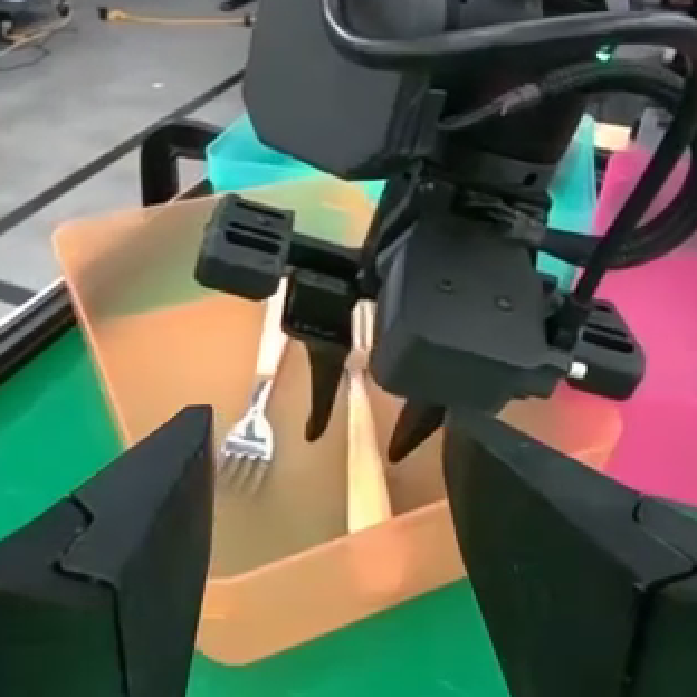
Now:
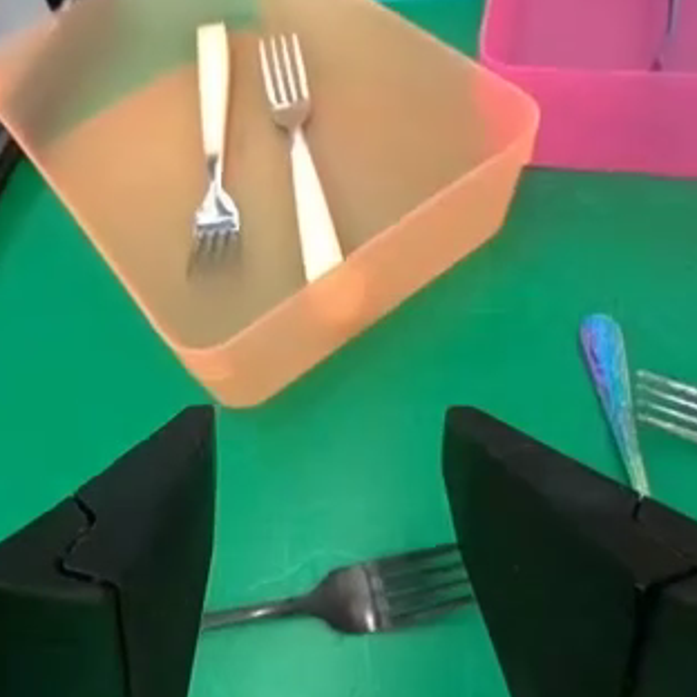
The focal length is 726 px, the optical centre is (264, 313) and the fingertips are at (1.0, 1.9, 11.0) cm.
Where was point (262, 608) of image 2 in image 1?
out of view
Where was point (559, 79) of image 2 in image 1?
[645, 394]
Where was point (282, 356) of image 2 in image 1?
[298, 611]
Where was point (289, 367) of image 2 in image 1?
[299, 629]
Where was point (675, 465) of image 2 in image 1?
out of view
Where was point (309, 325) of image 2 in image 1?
[339, 580]
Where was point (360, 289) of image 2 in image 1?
[402, 559]
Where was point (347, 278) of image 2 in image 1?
[391, 540]
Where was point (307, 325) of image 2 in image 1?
[337, 579]
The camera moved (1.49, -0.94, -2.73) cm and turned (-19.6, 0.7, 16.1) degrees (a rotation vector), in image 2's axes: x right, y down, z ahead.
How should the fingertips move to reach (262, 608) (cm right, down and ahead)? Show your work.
Match in image 1: out of view, so can't triangulate
Estimated depth ≈ 27.4 cm
Right of the camera = (x - centre x) * depth / focal length = (262 - 264) * 27.4 / 726 = -0.1 cm
Down from the camera = (y - centre y) * depth / focal length = (608 - 313) * 27.4 / 726 = 11.1 cm
Offset = (right, down, depth) - fingertips = (-0.1, 11.1, 27.4) - (1.0, 1.9, 11.0) = (-1.1, 9.2, 16.4) cm
Between the fingers? no
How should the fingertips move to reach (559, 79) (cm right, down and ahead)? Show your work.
Match in image 1: (645, 394)
Lens distortion: small
Without the rotation = (645, 394) rotated by (19.6, -0.7, -16.1) degrees = (623, 32)
Shift in x = 623 - 559 = 64 px
Pixels from centre = 623 - 264 = 359 px
Depth = (focal length * move right - pixels from centre * move ahead) / shift = (726 * 1.49 - 359 * (-2.73)) / 64 = (1081.74 - (-980.07)) / 64 = 2061.81 / 64 = 32.2 cm
Right of the camera ≈ 13.2 cm
Down from the camera ≈ -10.5 cm
Offset = (right, down, depth) - fingertips = (13.2, -10.5, 32.2) - (1.0, 1.9, 11.0) = (12.2, -12.4, 21.2) cm
Between the fingers? no
